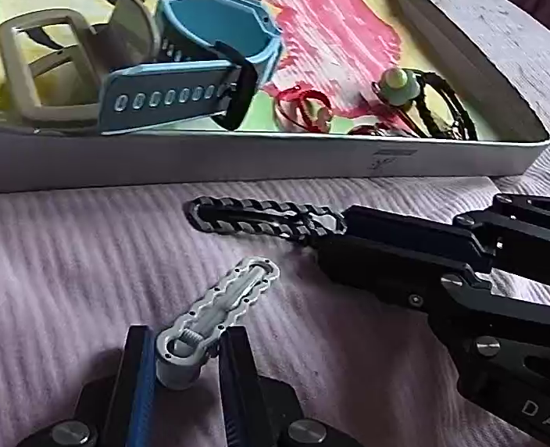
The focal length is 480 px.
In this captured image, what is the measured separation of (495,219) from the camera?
0.543 ft

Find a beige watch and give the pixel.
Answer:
[53,69]

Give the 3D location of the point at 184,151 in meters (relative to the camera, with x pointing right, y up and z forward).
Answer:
(-0.028, 0.022, 0.148)

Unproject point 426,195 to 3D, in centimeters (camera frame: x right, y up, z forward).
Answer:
(7.0, 1.2, 21.5)

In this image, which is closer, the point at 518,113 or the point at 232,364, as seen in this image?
the point at 232,364

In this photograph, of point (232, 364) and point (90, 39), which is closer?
point (232, 364)

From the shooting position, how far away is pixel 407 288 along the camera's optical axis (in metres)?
0.15

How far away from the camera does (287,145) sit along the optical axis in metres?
0.17

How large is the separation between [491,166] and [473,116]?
6.7 centimetres

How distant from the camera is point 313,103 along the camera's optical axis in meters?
0.23

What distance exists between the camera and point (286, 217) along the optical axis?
167 mm

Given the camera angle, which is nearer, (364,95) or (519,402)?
(519,402)

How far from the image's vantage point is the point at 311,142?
0.17 m

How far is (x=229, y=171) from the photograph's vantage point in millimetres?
167

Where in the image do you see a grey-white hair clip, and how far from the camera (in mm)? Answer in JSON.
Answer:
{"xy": [219, 312], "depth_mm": 131}

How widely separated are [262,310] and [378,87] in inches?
6.23

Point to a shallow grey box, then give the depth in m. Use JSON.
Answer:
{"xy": [194, 163], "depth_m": 0.155}

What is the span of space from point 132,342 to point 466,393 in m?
0.09

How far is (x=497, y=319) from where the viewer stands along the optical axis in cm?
12.6

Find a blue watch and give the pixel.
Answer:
(194, 50)

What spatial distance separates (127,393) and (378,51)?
11.41 inches
